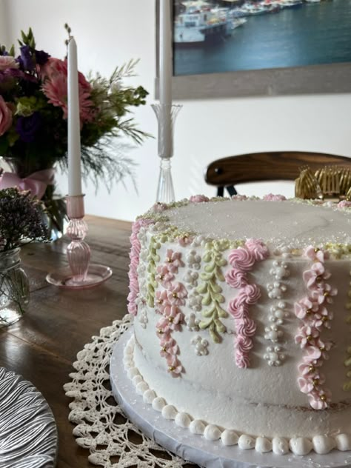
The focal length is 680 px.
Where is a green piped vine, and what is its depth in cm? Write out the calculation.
Pixel: (214, 287)
Opposite edges: (213, 341), (216, 241)
Size in the image = √((216 - 213)² + (341 - 241)²) = 100 px
Actual size ≈ 9.1 cm
Depth = focal length × actual size / size in the image = 680 × 9.1 / 100 = 61.9 cm
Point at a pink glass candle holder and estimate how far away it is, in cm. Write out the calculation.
Pixel: (78, 253)
Opposite edges: (75, 195), (80, 288)
Size in the image = √((80 - 75)² + (288 - 195)²) = 93 px
Actual size ≈ 12.4 cm
Depth = focal length × actual size / size in the image = 680 × 12.4 / 93 = 90.7 cm
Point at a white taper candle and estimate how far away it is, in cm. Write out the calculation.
Pixel: (73, 123)
Opposite edges: (72, 37), (75, 194)
Size in the image = √((75 - 72)² + (194 - 37)²) = 157 px
Actual size ≈ 20.3 cm
Depth = focal length × actual size / size in the image = 680 × 20.3 / 157 = 87.9 cm
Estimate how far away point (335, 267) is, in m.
0.601
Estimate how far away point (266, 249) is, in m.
0.604
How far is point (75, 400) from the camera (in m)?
0.662
